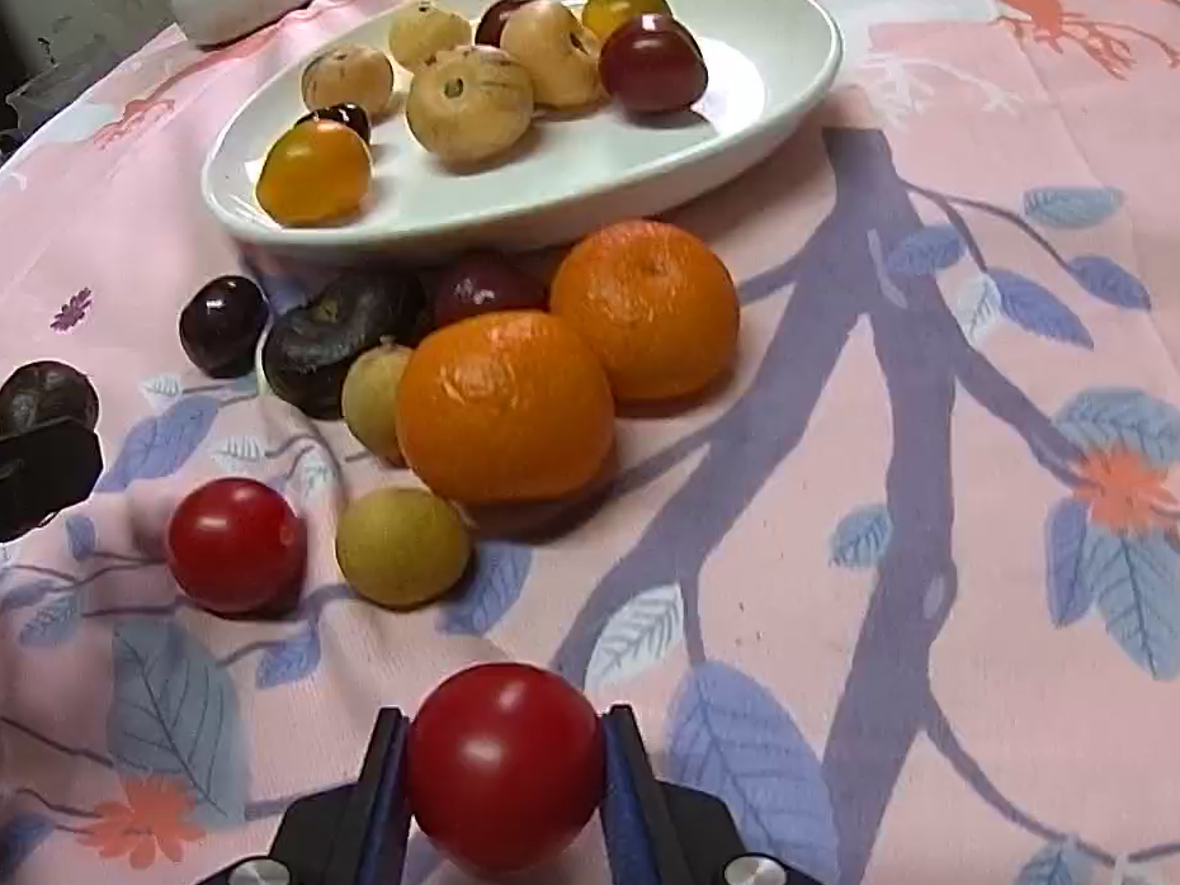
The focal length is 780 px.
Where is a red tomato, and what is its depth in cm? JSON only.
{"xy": [503, 761], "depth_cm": 10.2}
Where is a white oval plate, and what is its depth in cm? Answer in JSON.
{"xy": [552, 194], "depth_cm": 19.0}
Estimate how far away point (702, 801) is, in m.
0.09
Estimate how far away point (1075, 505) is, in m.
0.14
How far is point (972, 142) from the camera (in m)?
0.21
